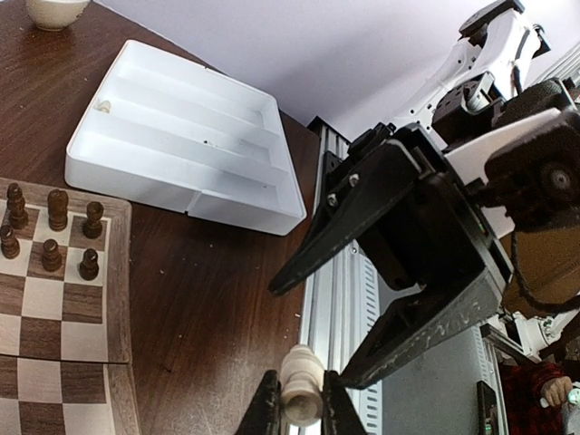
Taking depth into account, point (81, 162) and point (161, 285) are 5.2 in apart.
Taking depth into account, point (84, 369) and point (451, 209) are 9.2 in apart.
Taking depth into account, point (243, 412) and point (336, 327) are 6.3 in apart.
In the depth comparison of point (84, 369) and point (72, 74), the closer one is point (84, 369).
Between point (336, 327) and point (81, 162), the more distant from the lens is point (336, 327).
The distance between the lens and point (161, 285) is 9.9 in.
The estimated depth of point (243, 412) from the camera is 8.9 in.
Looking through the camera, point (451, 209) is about 4.9 in away.
